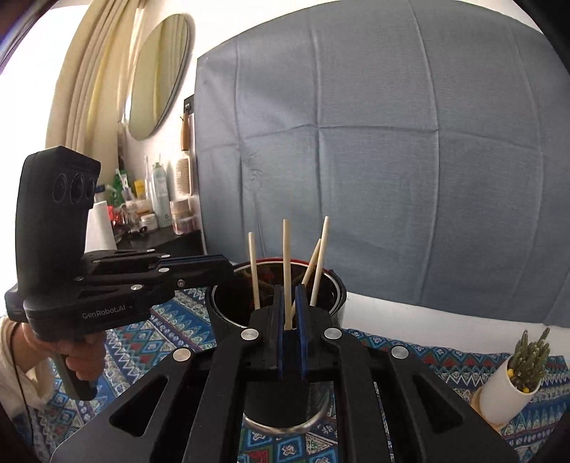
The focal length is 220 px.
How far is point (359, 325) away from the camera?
1.322 feet

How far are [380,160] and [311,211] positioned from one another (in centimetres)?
15.9

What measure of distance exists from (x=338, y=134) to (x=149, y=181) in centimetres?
67.9

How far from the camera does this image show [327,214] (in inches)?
15.47

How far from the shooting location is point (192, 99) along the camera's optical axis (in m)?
0.52

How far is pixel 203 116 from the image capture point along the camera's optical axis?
507 mm

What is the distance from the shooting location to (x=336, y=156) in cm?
35.1

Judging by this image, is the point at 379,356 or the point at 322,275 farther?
the point at 322,275

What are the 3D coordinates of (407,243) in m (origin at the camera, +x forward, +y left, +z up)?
(0.324, -0.205, -0.011)

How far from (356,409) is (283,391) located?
121 mm

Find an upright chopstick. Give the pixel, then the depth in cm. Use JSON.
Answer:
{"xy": [287, 264], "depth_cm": 14.0}

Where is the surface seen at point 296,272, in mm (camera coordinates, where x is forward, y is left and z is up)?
(201, -11, -33)

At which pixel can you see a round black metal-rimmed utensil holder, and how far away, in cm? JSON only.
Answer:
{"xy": [335, 289], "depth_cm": 16.7}

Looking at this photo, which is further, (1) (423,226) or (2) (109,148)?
(2) (109,148)

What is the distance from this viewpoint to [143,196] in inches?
28.54

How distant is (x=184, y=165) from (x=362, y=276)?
21.61 inches

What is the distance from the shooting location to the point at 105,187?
736 mm

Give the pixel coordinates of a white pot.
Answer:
[517,378]

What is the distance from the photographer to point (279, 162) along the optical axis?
41.8cm

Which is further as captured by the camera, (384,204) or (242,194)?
(242,194)
